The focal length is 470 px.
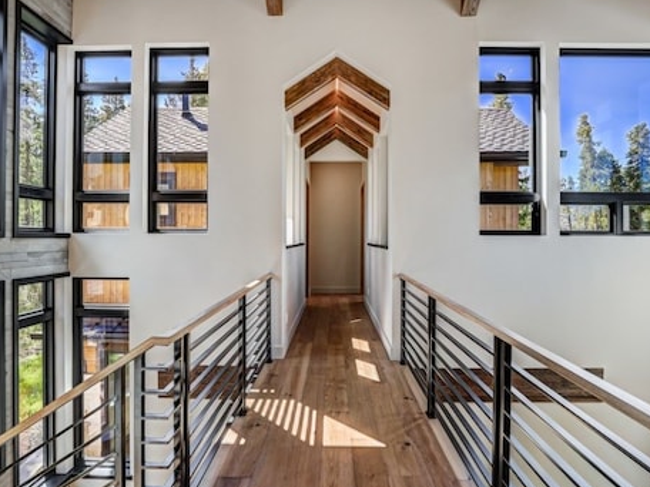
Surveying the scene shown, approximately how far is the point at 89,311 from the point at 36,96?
222 centimetres

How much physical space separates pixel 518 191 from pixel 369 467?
3.37 m

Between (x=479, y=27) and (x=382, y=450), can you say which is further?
(x=479, y=27)

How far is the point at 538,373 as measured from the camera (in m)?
4.63

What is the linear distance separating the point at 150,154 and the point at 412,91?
110 inches

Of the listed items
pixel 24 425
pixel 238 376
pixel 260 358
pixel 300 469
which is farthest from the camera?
pixel 260 358

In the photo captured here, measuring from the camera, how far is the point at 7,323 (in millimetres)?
4051

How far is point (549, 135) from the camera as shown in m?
4.77

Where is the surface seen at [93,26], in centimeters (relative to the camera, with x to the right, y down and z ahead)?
(-238, -224, 490)

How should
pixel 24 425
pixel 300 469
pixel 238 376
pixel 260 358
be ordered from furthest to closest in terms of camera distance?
pixel 260 358, pixel 238 376, pixel 300 469, pixel 24 425

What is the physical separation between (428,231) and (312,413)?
2251 mm

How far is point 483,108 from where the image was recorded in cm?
491

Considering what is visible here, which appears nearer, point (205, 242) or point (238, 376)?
point (238, 376)

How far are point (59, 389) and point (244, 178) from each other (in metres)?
2.91

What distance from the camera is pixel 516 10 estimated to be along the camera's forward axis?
15.5ft

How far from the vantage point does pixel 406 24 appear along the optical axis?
15.6 feet

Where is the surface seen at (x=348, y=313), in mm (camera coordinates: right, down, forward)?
(375, 1109, 7402)

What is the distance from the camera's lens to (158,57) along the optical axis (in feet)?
16.5

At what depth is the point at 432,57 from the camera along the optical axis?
477 centimetres

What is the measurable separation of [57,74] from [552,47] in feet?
16.7

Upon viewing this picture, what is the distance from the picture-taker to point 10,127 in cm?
406

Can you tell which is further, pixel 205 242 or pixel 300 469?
pixel 205 242

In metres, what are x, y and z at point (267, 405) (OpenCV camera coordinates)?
(-0.43, 1.22, 3.56)
